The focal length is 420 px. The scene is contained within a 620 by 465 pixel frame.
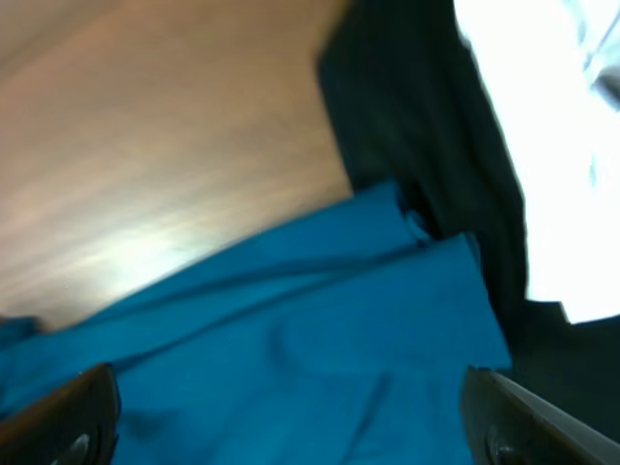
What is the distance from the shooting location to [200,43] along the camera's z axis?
37.8 centimetres

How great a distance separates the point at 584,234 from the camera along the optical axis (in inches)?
10.46

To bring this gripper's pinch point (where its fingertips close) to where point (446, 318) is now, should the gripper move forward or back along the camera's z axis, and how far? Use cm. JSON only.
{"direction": "forward", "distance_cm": 19.4}

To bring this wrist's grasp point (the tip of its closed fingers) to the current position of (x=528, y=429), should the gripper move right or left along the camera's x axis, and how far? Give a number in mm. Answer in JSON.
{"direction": "right", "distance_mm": 40}

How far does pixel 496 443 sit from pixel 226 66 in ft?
1.183

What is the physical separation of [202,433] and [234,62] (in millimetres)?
332

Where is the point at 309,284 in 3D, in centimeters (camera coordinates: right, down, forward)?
(-0.1, 4.1, 32.8)

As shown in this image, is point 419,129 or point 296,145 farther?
point 296,145

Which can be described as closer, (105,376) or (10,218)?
(105,376)

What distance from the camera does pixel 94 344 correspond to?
38.8 cm

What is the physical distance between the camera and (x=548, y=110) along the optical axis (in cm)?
26.6

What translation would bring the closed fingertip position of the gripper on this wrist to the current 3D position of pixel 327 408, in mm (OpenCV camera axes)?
(17, 106, 238)

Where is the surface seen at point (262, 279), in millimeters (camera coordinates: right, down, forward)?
(-38, 38, 339)

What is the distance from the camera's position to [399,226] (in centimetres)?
30.4

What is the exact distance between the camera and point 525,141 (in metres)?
0.276

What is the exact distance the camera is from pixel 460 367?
29.5 centimetres

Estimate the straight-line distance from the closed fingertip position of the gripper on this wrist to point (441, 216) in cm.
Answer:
22.5

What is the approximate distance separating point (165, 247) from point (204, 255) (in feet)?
0.144

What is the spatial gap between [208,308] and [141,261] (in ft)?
0.325

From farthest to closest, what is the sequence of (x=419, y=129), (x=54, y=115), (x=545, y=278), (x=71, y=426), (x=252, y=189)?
(x=54, y=115)
(x=252, y=189)
(x=419, y=129)
(x=545, y=278)
(x=71, y=426)

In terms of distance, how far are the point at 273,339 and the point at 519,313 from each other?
0.180m

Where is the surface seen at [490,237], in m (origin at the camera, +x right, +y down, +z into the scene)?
(0.120, 0.003, 0.283)

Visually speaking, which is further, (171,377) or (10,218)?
(10,218)

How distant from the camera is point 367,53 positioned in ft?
1.042

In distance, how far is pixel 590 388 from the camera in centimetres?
26.9

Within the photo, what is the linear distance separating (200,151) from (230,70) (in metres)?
0.077

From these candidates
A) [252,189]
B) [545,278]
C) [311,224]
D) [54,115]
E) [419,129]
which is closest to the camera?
[545,278]
